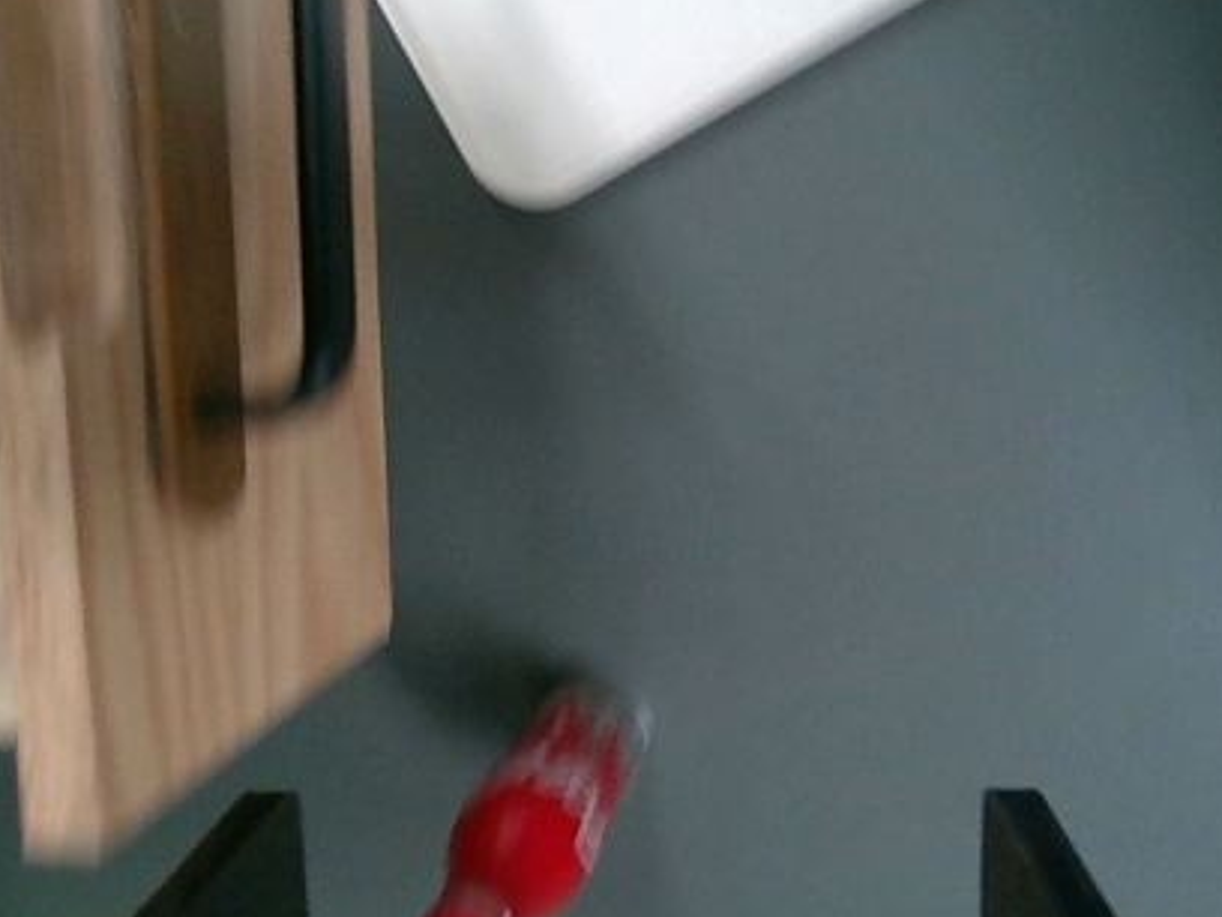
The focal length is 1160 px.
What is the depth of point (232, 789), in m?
0.560
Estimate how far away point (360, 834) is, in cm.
55.2
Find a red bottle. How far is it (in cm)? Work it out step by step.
Location: (525, 837)
Edge pixels: (459, 824), (582, 886)
Apparent span = sqrt((582 - 459)^2 + (886 - 824)^2) = 138 px
Real span: about 4.8 cm
Depth = focal length * real span / apparent span = 1160 * 4.8 / 138 = 40.3 cm
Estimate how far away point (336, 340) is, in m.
0.236
